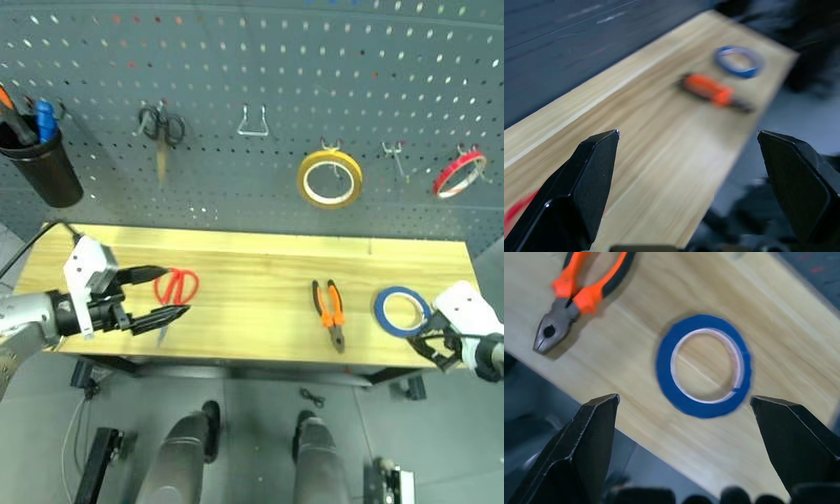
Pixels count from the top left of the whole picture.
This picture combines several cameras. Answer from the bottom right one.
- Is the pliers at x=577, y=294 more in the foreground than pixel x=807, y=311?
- yes
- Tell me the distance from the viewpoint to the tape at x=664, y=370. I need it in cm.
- approx. 20.3cm
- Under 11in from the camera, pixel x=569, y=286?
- yes
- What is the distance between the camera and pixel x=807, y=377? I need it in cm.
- approx. 24.9cm
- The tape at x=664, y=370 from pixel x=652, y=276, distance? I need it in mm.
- approx. 95mm
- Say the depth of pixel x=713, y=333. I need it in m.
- approx. 0.222m
